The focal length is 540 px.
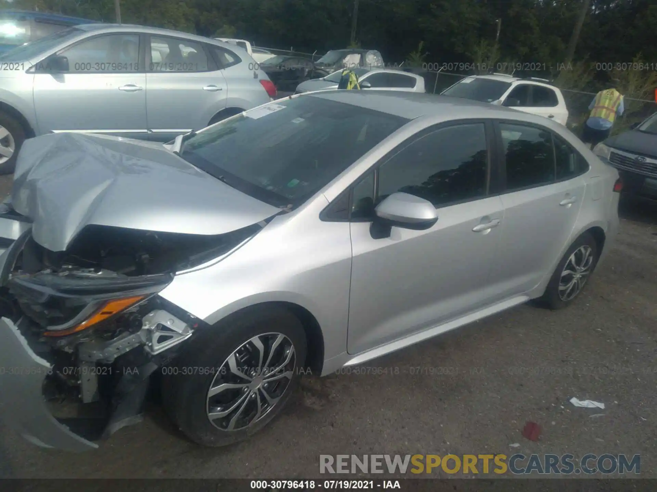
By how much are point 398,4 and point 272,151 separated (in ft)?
117

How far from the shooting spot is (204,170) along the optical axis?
125 inches

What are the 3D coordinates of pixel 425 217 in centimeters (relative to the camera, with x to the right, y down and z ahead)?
(48, -14, 266)

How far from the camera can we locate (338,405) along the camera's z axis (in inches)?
122

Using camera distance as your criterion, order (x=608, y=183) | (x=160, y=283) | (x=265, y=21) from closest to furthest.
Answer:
(x=160, y=283) < (x=608, y=183) < (x=265, y=21)

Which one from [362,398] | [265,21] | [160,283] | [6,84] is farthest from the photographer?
[265,21]

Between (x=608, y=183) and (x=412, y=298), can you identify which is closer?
(x=412, y=298)

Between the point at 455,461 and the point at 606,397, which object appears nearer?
the point at 455,461

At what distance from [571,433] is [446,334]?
3.69 feet

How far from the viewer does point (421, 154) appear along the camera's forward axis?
3127 mm

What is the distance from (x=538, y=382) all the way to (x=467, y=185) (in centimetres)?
141

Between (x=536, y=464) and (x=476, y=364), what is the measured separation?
2.93 feet

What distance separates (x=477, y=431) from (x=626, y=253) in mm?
4101

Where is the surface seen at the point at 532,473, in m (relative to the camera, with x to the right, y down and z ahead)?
(1.08, 1.20, 2.82)

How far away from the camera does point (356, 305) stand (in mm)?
2836

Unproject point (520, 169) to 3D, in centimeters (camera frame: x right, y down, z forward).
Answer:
(131, -52, 365)

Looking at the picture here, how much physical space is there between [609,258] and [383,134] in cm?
403

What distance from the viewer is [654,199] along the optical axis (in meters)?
7.19

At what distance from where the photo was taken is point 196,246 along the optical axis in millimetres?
2533

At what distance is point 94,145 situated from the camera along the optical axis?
3145 millimetres

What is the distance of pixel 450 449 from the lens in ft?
9.48

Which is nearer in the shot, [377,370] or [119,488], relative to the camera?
[119,488]

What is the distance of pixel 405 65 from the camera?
2864 cm
